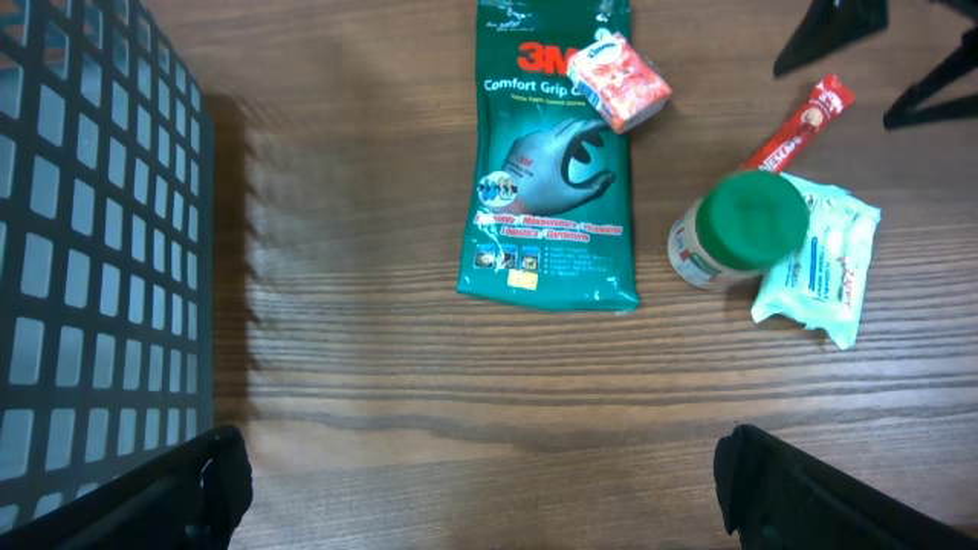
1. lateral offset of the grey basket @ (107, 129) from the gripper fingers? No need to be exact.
Estimate: 21 cm to the left.
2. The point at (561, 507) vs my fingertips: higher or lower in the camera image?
In the camera image, the point at (561, 507) appears lower than the fingertips.
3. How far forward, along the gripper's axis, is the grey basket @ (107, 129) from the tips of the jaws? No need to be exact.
20 cm or so.
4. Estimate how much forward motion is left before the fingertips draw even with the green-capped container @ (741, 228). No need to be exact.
22 cm along the approach axis.
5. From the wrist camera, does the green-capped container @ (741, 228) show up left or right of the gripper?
I'm going with right.
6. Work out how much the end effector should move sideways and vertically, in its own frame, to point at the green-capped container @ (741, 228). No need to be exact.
It's 16 cm to the right and 4 cm down.
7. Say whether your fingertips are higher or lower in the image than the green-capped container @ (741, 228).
In the image, the fingertips appear lower than the green-capped container @ (741, 228).
